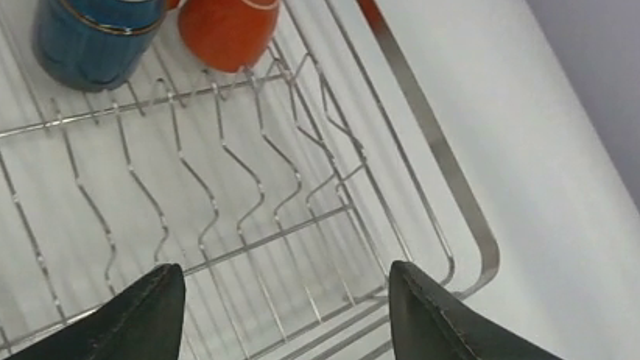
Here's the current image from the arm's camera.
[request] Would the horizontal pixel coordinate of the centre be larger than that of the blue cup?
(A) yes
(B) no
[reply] (A) yes
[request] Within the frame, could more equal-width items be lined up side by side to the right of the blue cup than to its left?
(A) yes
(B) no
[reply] (A) yes
